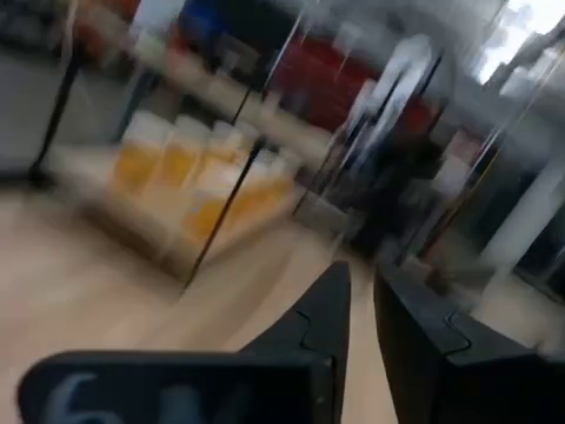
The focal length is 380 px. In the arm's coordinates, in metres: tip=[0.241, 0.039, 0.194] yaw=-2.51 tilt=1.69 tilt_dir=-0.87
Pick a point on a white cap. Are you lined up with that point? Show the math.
White cap: pixel (147, 136)
Where the gripper would land, going straight down: below the image
Gap right in the image ~ -0.205 m
Gap up in the image ~ 0.327 m
Image right, in the arm's axes = (cos(yaw), sin(yaw)) = (cos(-2.51), sin(-2.51)) = (-0.807, -0.590)
Image up, in the arm's axes = (-sin(yaw), cos(yaw)) = (0.590, -0.807)
Move = gap right * image right + gap up * image up = -0.205 * (-0.807, -0.590) + 0.327 * (0.590, -0.807) = (0.358, -0.143) m
Target = tip + move = (0.241, 0.039) + (0.358, -0.143) = (0.599, -0.104) m
Distance to move = sqrt(0.358**2 + (-0.143)**2) = 0.386 m
Lined up (within 0.02 m)? 0.386 >= 0.02, so no
